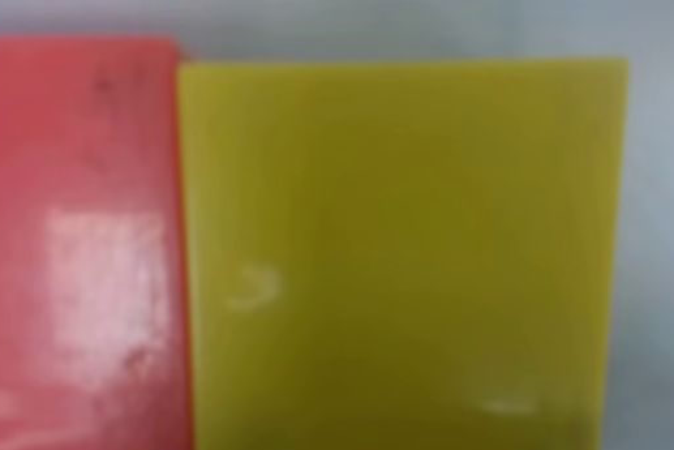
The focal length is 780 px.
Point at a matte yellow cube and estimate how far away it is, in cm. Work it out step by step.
Location: (400, 225)
Endpoints: (190, 275), (611, 271)
Span in the image = sqrt((611 - 190)^2 + (275 - 271)^2) = 421 px
Real span: about 4.2 cm
Depth = focal length * real span / span in the image = 780 * 4.2 / 421 = 7.8 cm
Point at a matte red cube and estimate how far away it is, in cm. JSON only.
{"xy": [31, 331], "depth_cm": 8.4}
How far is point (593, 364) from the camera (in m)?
0.081
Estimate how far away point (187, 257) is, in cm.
8.0
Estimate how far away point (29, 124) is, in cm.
8.2
